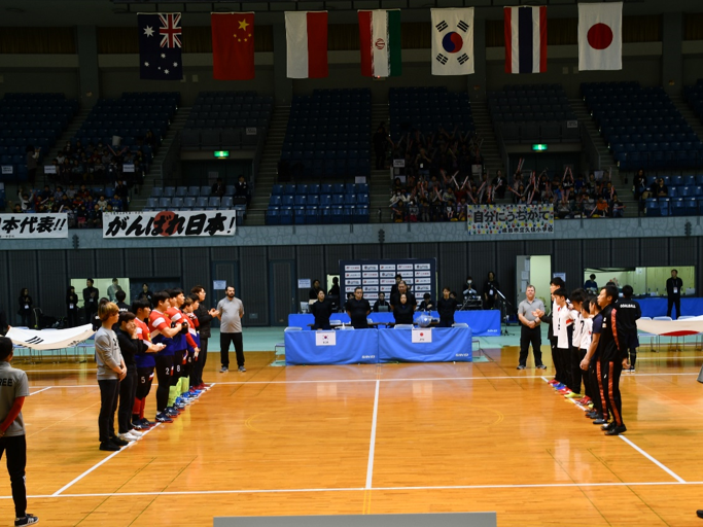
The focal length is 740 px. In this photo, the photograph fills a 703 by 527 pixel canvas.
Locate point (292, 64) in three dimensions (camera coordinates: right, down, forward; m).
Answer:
(-1.68, -5.73, 21.36)

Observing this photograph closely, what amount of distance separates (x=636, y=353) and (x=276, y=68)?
22.4m

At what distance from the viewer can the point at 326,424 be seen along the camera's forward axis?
11.2 metres

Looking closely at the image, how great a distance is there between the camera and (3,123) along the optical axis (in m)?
31.9

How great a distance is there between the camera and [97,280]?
87.7 ft

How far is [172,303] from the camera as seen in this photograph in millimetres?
12374

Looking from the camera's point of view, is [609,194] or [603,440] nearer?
[603,440]

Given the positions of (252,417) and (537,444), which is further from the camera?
(252,417)

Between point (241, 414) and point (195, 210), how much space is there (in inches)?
587

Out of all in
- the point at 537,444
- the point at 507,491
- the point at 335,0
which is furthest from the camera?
the point at 335,0

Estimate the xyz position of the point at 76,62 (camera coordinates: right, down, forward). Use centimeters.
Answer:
(-1259, -922, 3432)

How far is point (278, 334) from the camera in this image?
24.8m

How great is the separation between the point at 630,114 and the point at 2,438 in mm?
28913

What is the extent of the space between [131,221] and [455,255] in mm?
11263

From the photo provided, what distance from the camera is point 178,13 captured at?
22.3 metres

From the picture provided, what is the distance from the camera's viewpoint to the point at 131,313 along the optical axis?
1030 centimetres

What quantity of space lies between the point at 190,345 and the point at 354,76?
2427 centimetres

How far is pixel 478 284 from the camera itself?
25.8 meters

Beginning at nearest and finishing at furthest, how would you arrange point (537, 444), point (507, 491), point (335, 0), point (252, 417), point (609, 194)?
point (507, 491) → point (537, 444) → point (252, 417) → point (609, 194) → point (335, 0)

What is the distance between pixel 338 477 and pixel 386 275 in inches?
626

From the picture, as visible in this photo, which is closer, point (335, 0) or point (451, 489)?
point (451, 489)

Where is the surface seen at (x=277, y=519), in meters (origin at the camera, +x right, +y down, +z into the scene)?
(-0.36, 1.23, 3.58)

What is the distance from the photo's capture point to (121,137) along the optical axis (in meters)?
30.6
